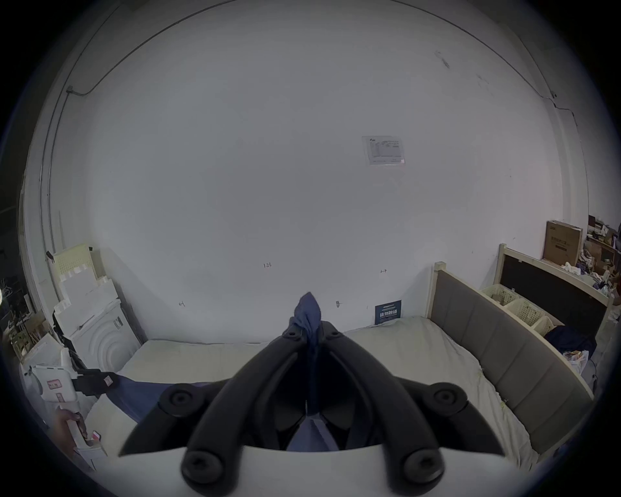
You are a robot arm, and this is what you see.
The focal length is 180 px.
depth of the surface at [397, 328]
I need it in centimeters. 92.6cm
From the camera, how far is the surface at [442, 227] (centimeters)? 91.9cm
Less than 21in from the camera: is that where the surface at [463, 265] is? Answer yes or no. No
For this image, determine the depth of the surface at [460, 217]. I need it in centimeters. 91.0cm
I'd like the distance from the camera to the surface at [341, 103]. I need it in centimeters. 74.0cm
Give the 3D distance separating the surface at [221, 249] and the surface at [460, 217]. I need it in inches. 56.8in
